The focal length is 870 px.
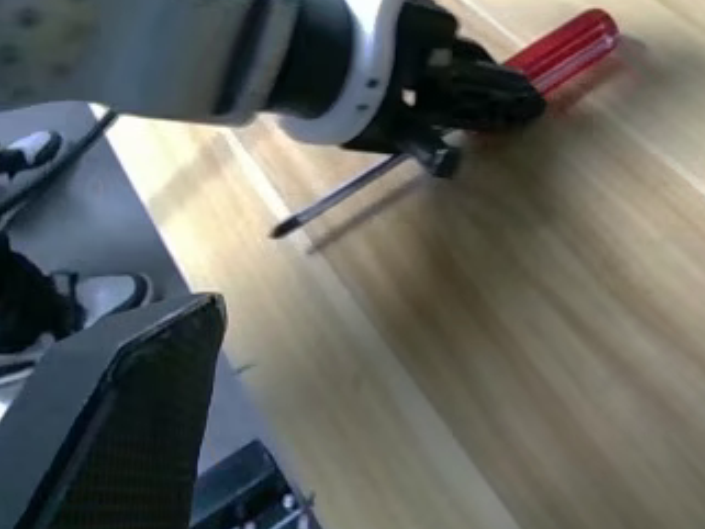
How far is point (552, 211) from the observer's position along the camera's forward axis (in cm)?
34.3

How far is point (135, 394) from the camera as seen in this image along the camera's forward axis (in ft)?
0.251

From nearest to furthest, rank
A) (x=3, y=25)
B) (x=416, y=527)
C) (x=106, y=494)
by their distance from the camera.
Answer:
1. (x=106, y=494)
2. (x=3, y=25)
3. (x=416, y=527)

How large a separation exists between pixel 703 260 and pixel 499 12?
0.181 m

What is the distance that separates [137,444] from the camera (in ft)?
0.253

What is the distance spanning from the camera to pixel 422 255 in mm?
346

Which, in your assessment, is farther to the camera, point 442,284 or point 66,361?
point 442,284

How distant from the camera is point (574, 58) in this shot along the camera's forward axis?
15.13 inches

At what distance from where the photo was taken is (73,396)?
2.86 inches

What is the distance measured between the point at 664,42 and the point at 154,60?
0.237m

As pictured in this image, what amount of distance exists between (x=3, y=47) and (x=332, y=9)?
0.359 feet

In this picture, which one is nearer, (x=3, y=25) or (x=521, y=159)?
(x=3, y=25)

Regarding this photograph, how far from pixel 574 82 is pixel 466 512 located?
20.5 cm

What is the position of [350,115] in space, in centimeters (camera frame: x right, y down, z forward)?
(0.0, -5.5, 31.9)

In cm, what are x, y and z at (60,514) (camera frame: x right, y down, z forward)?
(-2.1, 1.8, 6.5)

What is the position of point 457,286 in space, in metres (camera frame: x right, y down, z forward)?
(0.041, 0.008, 0.332)

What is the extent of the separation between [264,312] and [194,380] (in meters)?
0.258

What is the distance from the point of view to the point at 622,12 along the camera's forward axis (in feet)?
1.328

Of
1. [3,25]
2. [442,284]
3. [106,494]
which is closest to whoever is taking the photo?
[106,494]

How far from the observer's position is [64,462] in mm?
68

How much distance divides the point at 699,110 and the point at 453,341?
149 millimetres

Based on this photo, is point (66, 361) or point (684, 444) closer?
point (66, 361)

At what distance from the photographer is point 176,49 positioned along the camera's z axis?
0.888ft
